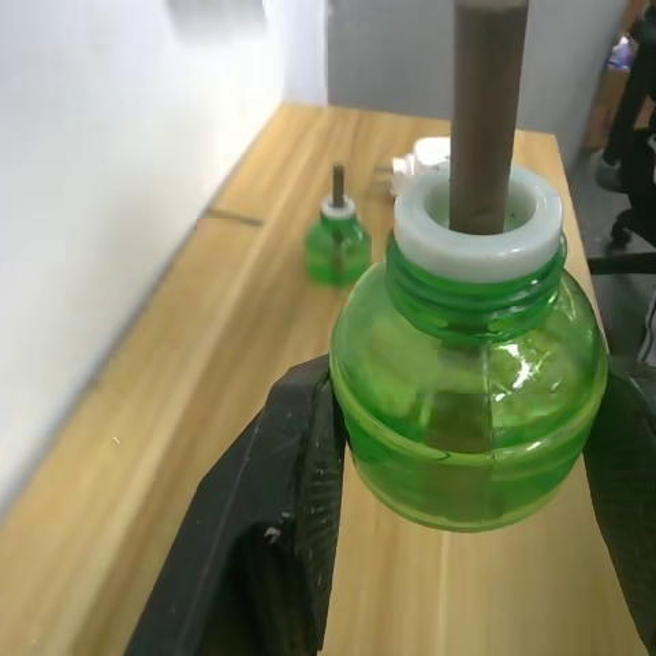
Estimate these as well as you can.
### How far should the jaws open to grab the green bottle at pixel x=468, y=351? Round it.
About 0.04m

### At what distance from the camera does the green bottle at pixel x=468, y=351 appear? Round it.
About 0.07m

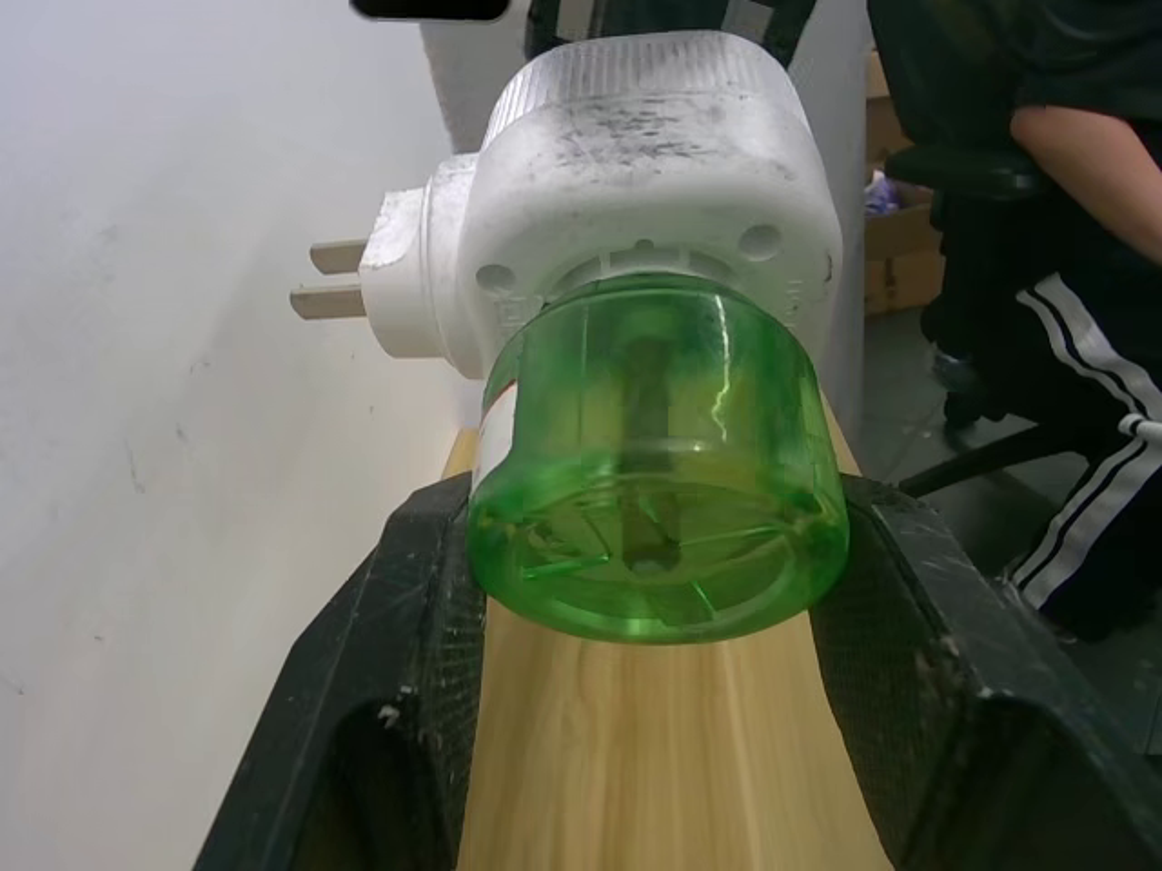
### At what distance from the camera does the green bottle appear? Round it.
About 0.07m

